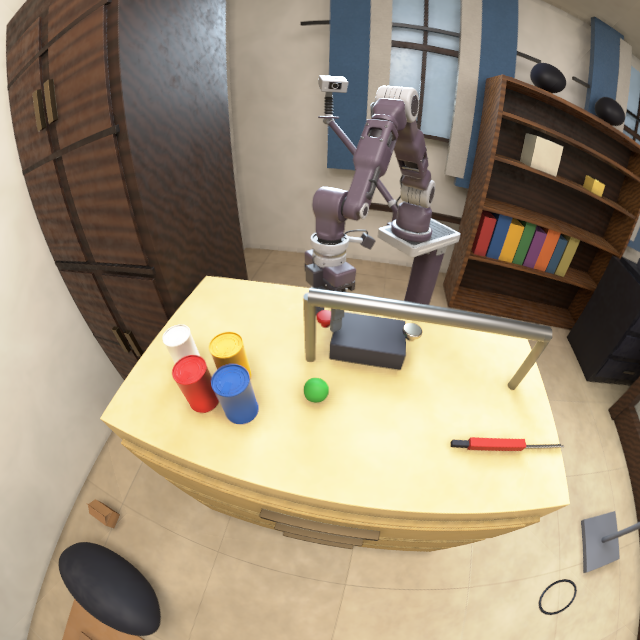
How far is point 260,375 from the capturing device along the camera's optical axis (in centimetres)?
58.7

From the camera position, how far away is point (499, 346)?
2.130 ft

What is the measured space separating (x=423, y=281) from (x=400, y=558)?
3.761 ft

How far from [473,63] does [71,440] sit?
320.7 cm

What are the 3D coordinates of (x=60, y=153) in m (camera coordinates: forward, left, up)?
(0.466, 0.730, 0.468)

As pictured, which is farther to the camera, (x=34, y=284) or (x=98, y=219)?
(x=34, y=284)

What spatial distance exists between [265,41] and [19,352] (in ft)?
8.268

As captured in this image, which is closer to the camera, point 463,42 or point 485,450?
point 485,450

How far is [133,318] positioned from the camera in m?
0.862

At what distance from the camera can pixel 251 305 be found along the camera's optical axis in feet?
2.489

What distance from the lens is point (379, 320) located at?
0.645 meters

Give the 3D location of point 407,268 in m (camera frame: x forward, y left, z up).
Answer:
(2.527, -0.807, 0.475)

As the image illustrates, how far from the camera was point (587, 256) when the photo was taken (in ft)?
5.612

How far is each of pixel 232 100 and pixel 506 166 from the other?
219.9 cm

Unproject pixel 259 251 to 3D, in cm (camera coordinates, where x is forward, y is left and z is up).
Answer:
(272.4, 59.6, 67.5)

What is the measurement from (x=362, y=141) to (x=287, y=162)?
2036 millimetres

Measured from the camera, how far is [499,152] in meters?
1.487

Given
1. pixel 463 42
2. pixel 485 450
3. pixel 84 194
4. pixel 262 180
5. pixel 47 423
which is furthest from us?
pixel 262 180

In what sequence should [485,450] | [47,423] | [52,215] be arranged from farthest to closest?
1. [47,423]
2. [52,215]
3. [485,450]

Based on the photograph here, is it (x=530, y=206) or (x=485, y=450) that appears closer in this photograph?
(x=485, y=450)

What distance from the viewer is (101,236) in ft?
2.107

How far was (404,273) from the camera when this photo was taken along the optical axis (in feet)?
8.071

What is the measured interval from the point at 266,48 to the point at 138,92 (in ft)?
6.208
